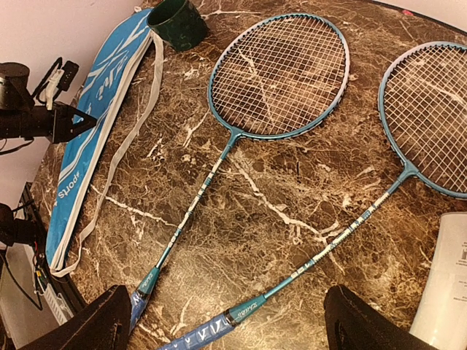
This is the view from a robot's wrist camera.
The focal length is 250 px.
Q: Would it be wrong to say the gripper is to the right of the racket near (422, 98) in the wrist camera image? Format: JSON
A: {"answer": "yes"}
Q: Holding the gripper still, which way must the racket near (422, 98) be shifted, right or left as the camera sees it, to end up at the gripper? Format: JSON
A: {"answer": "left"}
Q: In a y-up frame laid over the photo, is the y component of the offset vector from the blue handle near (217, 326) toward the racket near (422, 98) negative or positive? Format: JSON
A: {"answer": "positive"}
